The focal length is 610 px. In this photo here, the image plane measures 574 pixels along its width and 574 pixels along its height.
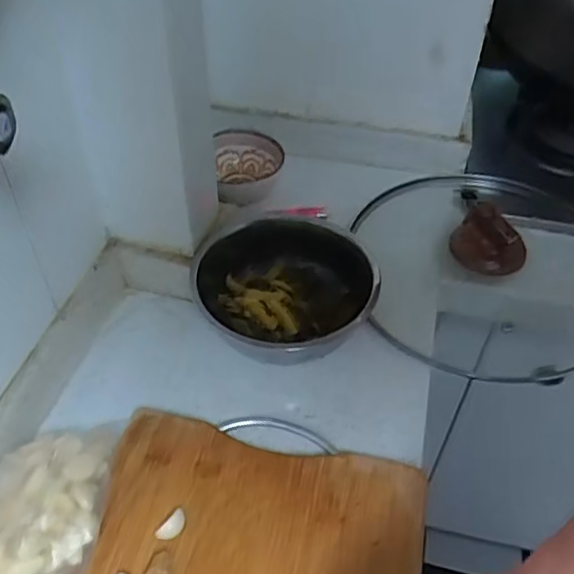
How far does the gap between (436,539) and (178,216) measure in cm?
103.1

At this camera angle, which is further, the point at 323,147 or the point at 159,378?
the point at 323,147

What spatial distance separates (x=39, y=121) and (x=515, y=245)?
473mm

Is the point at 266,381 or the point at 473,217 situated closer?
the point at 266,381

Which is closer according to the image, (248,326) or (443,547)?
(248,326)

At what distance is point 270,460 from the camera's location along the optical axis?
0.515 m

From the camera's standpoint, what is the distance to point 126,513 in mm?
476

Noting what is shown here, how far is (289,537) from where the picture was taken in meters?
0.470

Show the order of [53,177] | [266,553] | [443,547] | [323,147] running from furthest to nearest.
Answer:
[443,547] > [323,147] > [53,177] > [266,553]

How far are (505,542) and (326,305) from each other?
2.842 ft

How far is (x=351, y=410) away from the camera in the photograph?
575 millimetres

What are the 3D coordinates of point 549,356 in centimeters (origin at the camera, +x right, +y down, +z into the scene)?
(34.3, 9.0, 80.1)

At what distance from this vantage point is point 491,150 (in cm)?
83.9

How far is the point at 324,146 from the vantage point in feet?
2.829

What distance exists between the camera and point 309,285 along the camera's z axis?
654 mm

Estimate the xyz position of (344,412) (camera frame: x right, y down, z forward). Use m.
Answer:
(0.054, 0.117, 0.573)

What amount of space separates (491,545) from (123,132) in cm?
116.0

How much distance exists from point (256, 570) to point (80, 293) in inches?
12.19

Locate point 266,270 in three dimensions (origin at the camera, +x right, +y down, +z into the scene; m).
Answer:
(-0.022, -0.018, 0.662)

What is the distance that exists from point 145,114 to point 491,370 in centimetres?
58.1

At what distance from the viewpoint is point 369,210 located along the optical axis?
0.787 meters

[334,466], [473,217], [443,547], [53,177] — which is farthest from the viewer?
[443,547]

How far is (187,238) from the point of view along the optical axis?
61.7 cm
